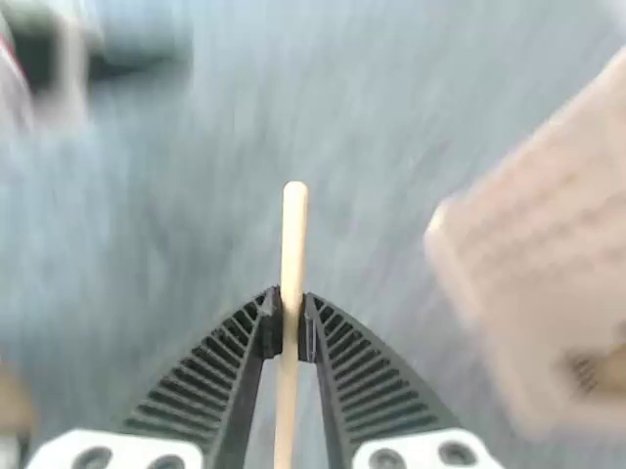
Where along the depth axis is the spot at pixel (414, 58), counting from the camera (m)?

Approximately 0.321 m.

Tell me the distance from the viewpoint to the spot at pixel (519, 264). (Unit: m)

That's 0.215 m.

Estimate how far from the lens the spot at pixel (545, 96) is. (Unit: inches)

That's 13.1 in.

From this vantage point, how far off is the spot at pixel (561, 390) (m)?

I'd say 0.223 m.

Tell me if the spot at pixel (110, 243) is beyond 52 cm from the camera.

no

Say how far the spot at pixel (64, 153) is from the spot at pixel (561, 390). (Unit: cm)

About 30.6 cm apart.

